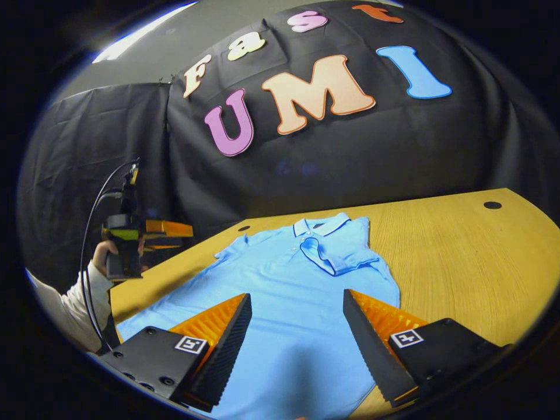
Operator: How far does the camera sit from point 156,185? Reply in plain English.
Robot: Looks like 891 mm.
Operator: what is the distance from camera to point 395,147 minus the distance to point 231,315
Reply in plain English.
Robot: Approximately 361 mm.
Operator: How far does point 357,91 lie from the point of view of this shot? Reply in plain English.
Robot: Point 357,91 sits about 448 mm away.
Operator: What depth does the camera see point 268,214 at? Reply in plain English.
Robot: The depth is 827 mm.
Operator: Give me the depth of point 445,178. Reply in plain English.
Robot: It's about 404 mm away.
